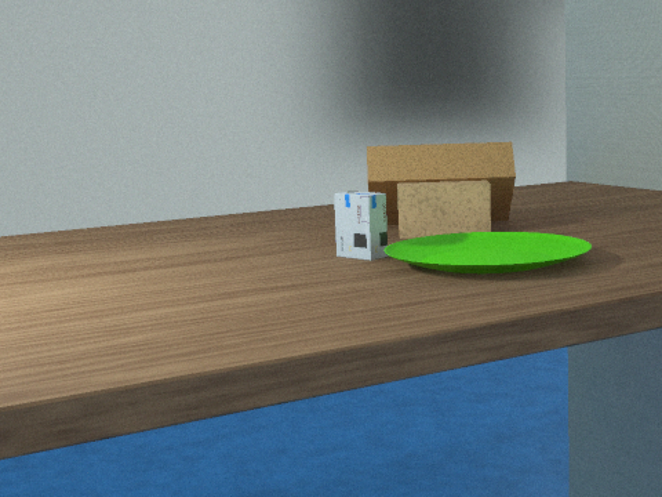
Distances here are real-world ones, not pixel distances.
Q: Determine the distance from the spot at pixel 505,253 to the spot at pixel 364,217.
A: about 139 mm
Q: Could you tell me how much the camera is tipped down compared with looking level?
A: about 9 degrees
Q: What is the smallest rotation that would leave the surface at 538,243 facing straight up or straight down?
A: about 19 degrees
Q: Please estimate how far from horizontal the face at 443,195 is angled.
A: about 90 degrees
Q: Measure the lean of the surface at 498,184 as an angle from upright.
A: about 50 degrees
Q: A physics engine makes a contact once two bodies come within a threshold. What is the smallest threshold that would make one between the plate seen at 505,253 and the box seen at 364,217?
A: about 10 mm
